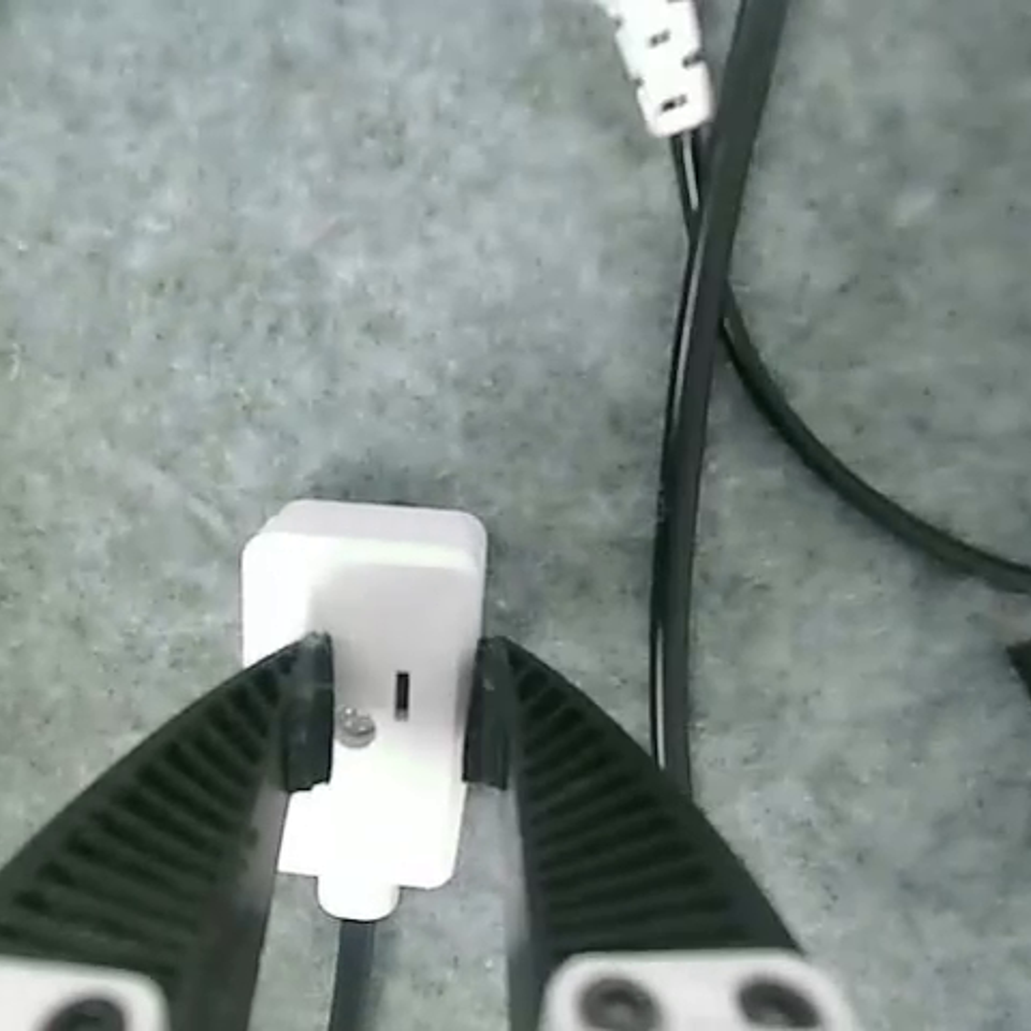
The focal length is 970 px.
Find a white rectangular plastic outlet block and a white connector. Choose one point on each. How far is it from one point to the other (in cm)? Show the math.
White rectangular plastic outlet block: pixel (387, 578), depth ≈ 12.2 cm
White connector: pixel (658, 63), depth ≈ 12.2 cm
Offset in the image plane ≈ 7.2 cm
Depth offset = 12.2 - 12.2 = 0.0 cm
Total distance = sqrt(offset in the image plane^2 + depth offset^2) = sqrt(7.2^2 + 0.0^2) = 7.2 cm
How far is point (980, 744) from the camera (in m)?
0.145
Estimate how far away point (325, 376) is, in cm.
14.0
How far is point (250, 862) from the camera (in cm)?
9.6
